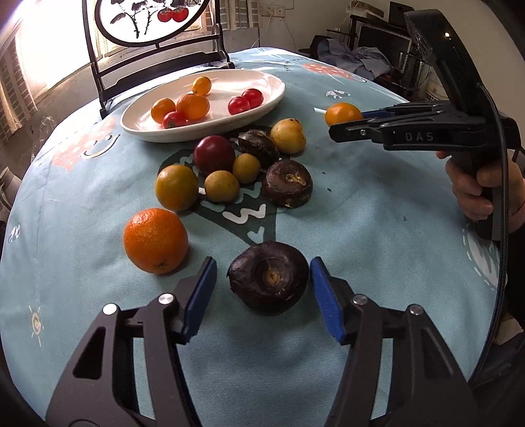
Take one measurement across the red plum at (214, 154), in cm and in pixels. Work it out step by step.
True size: about 3.9 cm
Opposite edges: (192, 158), (234, 151)
Apparent size = sqrt((234 - 192)^2 + (158 - 151)^2) = 43 px
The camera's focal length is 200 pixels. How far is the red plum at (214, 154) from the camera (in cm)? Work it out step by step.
Depth = focal length * true size / apparent size = 200 * 3.9 / 43 = 18.1 cm
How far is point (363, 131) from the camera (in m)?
0.145
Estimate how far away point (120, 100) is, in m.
0.370
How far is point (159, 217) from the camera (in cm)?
11.3
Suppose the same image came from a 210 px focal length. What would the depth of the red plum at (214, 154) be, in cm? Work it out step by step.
Depth = focal length * true size / apparent size = 210 * 3.9 / 43 = 19.0 cm
